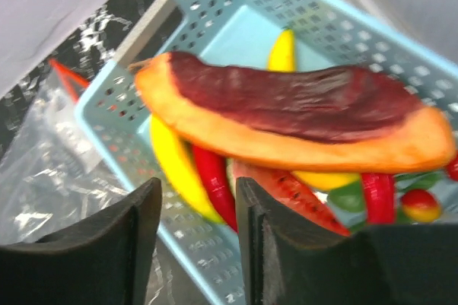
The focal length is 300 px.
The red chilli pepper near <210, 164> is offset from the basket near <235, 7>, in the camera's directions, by 1.0 inches to the left, 6.5 inches down and 2.2 inches back.
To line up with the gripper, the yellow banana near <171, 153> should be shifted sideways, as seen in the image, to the right.
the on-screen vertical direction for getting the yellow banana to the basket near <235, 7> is up
